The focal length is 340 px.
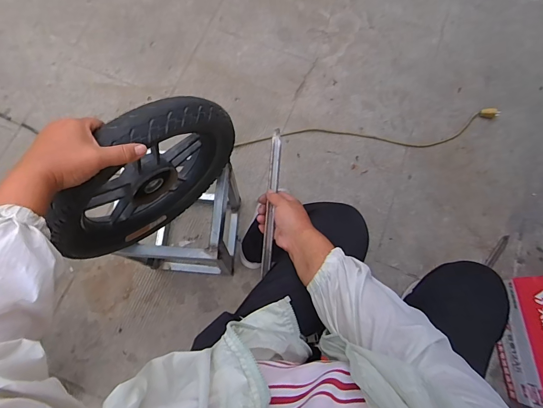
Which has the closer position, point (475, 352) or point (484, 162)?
point (475, 352)

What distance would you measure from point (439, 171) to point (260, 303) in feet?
2.933

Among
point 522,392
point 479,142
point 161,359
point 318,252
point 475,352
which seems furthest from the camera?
point 479,142

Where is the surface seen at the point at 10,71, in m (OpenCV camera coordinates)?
(-0.893, -0.452, 1.175)

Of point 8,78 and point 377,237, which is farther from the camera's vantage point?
point 8,78

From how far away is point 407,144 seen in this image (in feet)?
3.725

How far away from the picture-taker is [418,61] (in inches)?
47.69

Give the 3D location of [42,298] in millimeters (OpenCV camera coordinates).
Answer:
(-209, 86, 313)

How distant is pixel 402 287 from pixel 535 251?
1.507 feet

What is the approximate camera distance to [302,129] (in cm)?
113.1

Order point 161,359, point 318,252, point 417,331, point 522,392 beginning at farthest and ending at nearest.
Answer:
1. point 522,392
2. point 318,252
3. point 417,331
4. point 161,359

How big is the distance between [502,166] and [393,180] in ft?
1.302

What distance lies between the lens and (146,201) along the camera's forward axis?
617 millimetres

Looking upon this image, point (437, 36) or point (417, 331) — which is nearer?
point (417, 331)

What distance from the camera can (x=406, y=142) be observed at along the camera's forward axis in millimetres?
1174

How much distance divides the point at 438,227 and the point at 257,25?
3.117 ft

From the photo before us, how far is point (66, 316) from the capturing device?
96.7 centimetres

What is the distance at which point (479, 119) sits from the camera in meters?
1.165

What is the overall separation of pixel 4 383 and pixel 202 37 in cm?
121.3

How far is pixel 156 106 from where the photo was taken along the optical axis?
460 millimetres

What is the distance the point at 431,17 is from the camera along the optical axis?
1281 mm

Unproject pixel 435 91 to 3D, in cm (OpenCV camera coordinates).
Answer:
(58.2, -39.9, 121.8)

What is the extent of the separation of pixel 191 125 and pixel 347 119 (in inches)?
31.09
